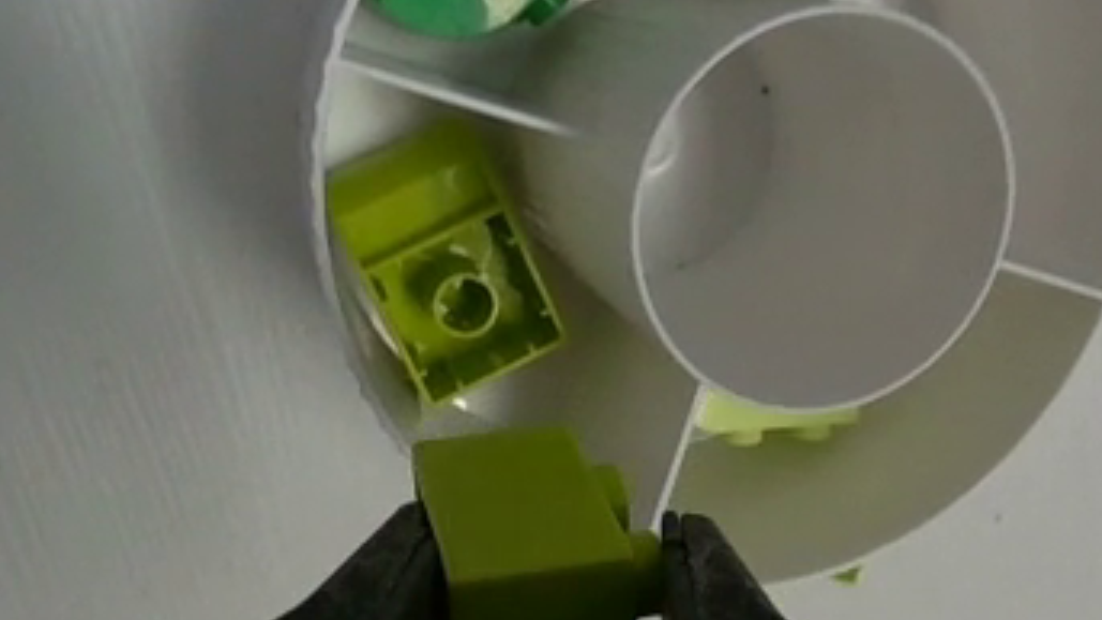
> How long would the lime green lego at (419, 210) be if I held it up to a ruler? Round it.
0.05 metres
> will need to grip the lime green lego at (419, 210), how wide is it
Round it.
0.03 metres
